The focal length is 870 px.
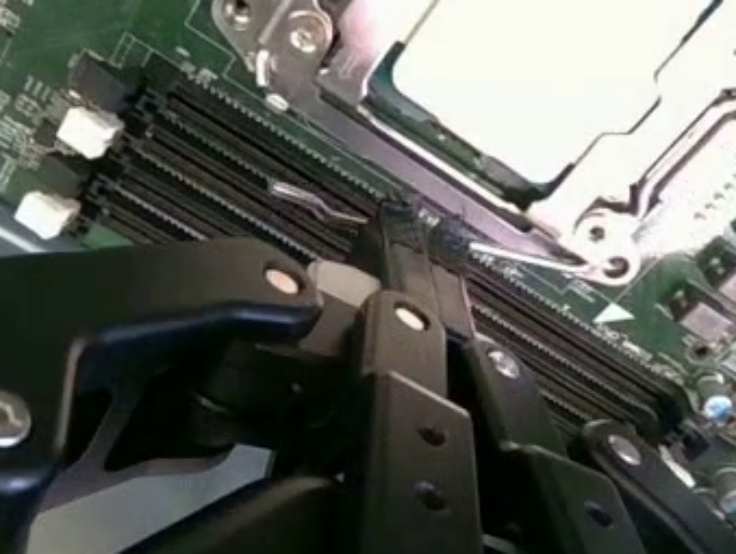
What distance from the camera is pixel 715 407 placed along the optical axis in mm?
196

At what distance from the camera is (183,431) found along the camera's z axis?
0.11 m

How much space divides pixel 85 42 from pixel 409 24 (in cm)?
6.1

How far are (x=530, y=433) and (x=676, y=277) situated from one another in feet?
0.30

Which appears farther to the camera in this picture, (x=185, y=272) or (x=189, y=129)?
(x=189, y=129)

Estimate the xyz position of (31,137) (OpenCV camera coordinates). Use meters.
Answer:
(-0.068, -0.028, 0.173)

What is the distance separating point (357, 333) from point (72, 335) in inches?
1.68

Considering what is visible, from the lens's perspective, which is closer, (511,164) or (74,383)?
(74,383)

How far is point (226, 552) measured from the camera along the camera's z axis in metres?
0.07

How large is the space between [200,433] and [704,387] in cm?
13.3

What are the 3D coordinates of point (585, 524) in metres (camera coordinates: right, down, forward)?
(0.022, 0.026, 0.089)

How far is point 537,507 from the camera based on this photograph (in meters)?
0.09

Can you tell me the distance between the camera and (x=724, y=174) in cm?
17.4

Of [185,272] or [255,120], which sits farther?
[255,120]

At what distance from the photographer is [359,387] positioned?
0.329 feet

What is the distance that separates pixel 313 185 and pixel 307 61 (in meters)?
0.03

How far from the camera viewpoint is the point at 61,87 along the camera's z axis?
0.17m

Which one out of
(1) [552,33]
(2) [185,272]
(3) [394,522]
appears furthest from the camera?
(1) [552,33]

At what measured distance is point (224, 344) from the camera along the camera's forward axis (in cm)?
10.4

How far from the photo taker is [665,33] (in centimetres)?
15.3

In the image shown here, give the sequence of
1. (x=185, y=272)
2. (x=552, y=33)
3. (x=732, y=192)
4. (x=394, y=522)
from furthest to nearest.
(x=732, y=192) → (x=552, y=33) → (x=185, y=272) → (x=394, y=522)

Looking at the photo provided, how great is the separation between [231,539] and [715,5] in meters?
0.13

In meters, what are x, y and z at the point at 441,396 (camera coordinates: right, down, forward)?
(0.009, 0.015, 0.104)
